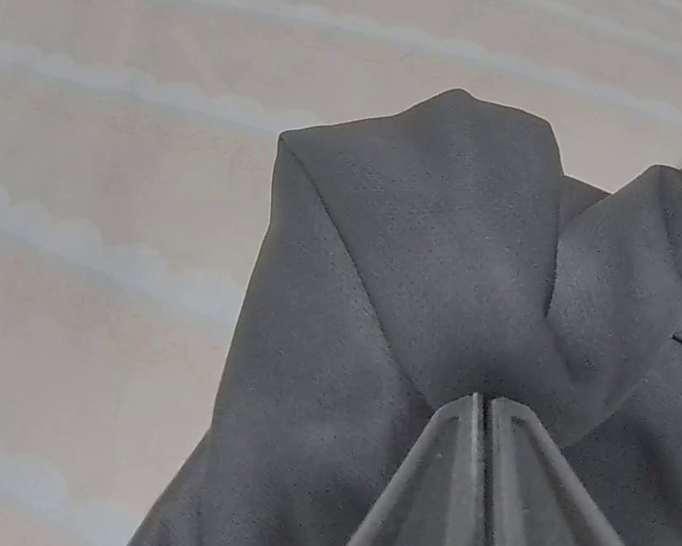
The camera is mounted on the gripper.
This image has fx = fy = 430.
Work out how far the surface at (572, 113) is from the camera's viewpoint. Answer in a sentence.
I'd say 0.173 meters.
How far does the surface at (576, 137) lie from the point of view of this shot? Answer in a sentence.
It's roughly 0.167 meters from the lens.
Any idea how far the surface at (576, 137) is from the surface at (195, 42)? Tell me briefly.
approx 0.194 meters
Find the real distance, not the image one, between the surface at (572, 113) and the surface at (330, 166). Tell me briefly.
Around 0.124 meters.
